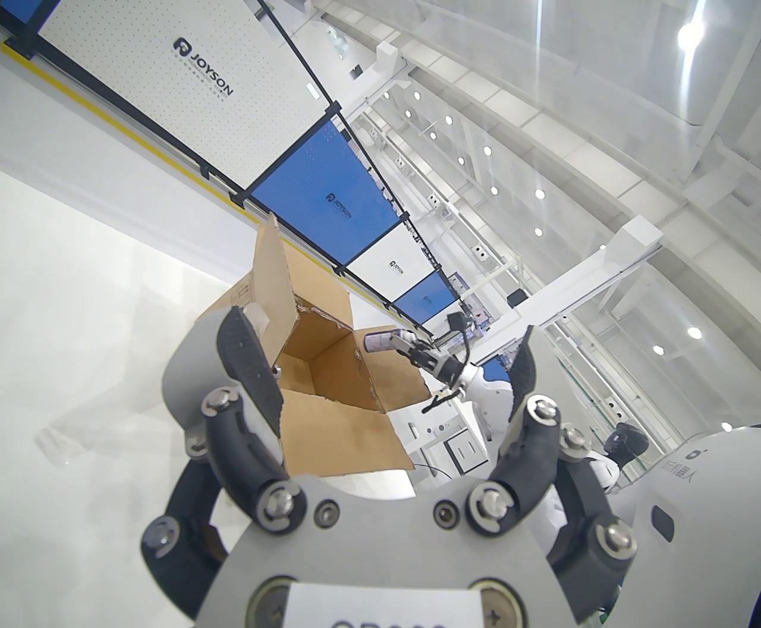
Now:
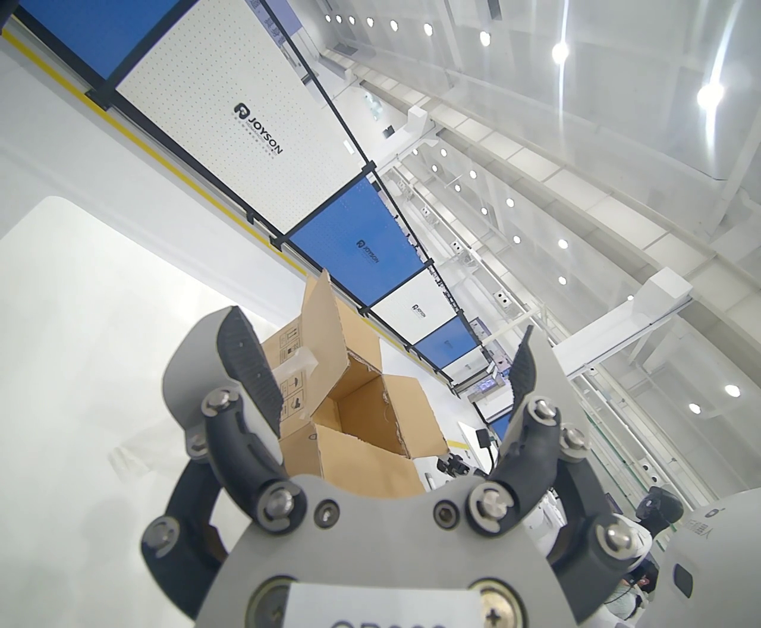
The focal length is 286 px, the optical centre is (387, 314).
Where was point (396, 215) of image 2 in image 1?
[369, 167]
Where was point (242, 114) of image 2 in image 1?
[183, 50]
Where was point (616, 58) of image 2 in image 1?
out of view
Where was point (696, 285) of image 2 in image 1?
[666, 232]
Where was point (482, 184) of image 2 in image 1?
[458, 130]
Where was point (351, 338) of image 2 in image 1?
[316, 294]
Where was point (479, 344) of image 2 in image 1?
[458, 298]
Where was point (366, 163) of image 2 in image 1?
[330, 104]
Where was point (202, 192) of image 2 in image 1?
[146, 144]
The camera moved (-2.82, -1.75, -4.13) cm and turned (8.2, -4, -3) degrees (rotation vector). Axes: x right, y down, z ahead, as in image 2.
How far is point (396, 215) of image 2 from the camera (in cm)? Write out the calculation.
In image 1: (369, 167)
Lens distortion: small
With the camera's turn undone = (369, 167) rotated by (-8.2, 4, 3) degrees = (396, 215)
Disparity in x = 396 - 396 = 0 px, too small to triangulate
Depth ≈ 294.4 cm
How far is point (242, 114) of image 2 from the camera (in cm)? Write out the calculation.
In image 1: (183, 50)
Lens distortion: too large to triangulate
Depth ≈ 188.7 cm
